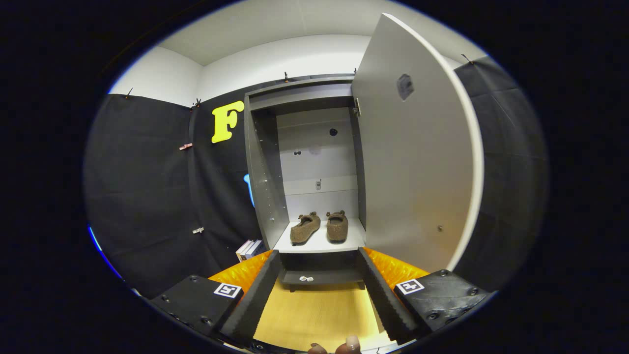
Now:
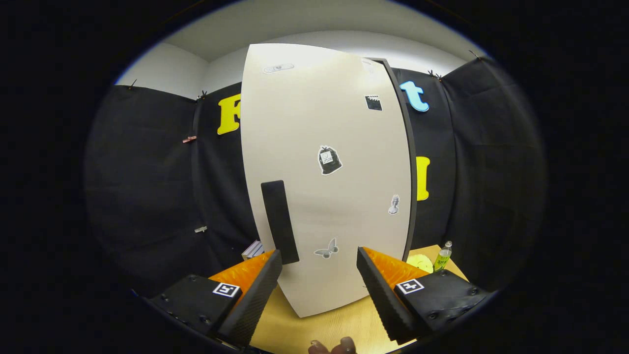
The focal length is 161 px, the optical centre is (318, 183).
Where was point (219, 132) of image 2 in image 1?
[213, 140]
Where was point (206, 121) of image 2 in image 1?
[200, 129]
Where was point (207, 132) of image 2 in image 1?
[202, 140]
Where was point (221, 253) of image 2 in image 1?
[217, 252]
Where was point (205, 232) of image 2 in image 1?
[202, 232]
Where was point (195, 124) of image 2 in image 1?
[191, 132]
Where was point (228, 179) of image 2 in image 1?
[222, 184]
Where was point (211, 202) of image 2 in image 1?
[207, 205]
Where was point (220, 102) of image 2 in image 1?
[214, 111]
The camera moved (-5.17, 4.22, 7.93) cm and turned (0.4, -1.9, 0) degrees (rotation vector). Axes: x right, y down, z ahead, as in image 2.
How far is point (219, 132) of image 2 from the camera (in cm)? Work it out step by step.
Match in image 1: (213, 140)
Lens distortion: too large to triangulate
Depth: about 80.3 cm
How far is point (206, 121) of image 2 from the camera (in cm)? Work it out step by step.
Match in image 1: (200, 129)
Lens distortion: too large to triangulate
Depth: about 78.9 cm
